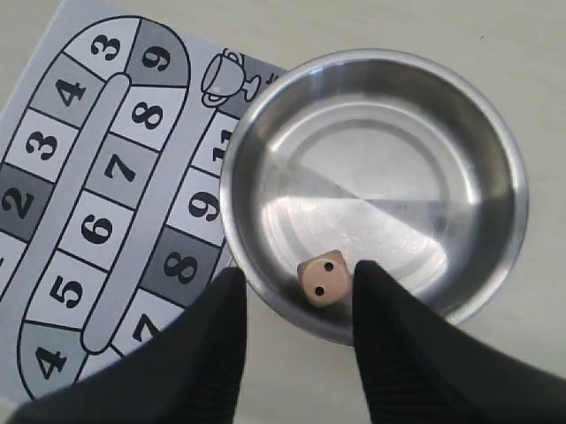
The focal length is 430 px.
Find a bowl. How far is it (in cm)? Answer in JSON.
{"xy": [372, 155], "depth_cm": 30.4}
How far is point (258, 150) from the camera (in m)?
0.297
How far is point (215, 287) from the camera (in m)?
0.102
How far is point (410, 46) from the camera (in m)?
0.319
